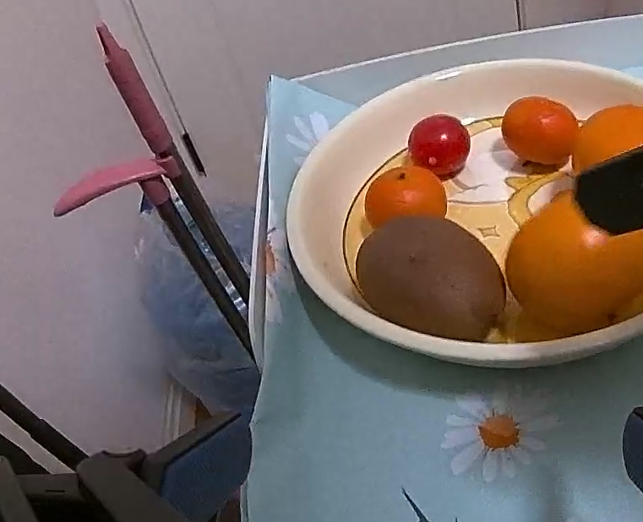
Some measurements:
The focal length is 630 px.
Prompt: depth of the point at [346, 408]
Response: About 9.4 in.

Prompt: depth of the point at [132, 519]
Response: About 3.1 in.

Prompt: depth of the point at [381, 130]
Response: About 13.0 in.

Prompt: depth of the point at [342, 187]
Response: About 12.3 in.

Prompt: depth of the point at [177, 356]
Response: About 38.0 in.

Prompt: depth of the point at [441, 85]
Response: About 13.1 in.

